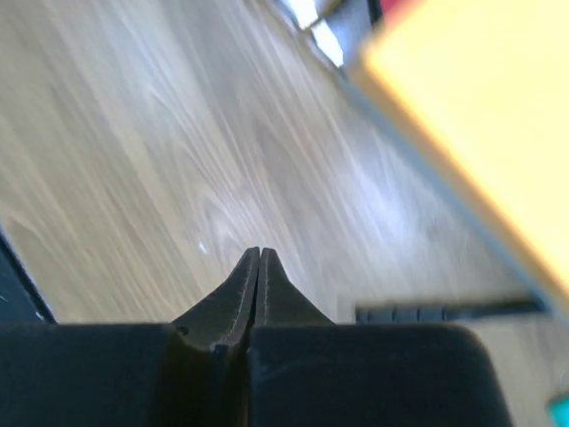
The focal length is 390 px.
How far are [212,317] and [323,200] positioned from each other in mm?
240

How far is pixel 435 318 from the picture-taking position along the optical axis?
32.9 cm

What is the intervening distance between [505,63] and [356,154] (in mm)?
158

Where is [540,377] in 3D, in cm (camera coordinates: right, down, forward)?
(22.4, 14.4, 34.4)

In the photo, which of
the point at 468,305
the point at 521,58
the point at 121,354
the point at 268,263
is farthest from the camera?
the point at 468,305

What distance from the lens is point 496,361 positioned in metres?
0.342

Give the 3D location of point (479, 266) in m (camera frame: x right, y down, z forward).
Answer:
(0.160, 0.043, 0.322)

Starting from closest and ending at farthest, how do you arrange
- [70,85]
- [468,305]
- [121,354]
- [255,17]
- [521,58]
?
[121,354], [521,58], [255,17], [70,85], [468,305]

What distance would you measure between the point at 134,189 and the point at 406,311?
25.2 centimetres

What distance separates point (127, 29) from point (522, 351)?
0.420m

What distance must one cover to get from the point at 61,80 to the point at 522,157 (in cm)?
32.3

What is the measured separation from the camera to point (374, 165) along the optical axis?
306 millimetres

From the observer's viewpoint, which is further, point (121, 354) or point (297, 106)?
point (297, 106)

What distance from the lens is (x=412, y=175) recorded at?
30.6 cm

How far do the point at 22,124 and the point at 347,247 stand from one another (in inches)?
11.39

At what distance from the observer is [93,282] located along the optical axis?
0.349 metres

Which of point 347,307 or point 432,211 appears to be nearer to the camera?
point 432,211

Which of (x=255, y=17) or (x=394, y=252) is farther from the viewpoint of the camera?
(x=394, y=252)

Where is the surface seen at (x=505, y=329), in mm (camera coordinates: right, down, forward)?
(188, 99, 334)

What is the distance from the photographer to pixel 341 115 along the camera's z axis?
0.298m

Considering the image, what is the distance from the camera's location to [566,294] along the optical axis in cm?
17.3

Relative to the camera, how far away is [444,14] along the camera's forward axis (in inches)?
5.72

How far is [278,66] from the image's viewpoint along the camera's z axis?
292 millimetres
